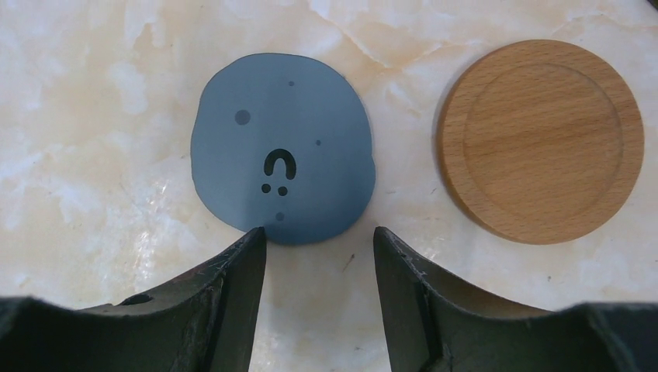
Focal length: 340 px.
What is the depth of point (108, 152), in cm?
15.4
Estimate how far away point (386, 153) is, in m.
0.15
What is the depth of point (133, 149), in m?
0.15
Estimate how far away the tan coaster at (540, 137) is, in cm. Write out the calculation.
Physical size ≈ 9.0 cm
Edges: (519, 43), (561, 241)
Apparent size = sqrt((561 - 519)^2 + (241 - 43)^2) = 202 px
Distance = focal length * physical size / apparent size = 340 * 9.0 / 202 = 15.1 cm
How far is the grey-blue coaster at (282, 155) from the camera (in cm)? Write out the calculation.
Physical size ≈ 8.6 cm
Edges: (283, 54), (283, 243)
Apparent size = 243 - 54 = 189 px
Distance = focal length * physical size / apparent size = 340 * 8.6 / 189 = 15.5 cm
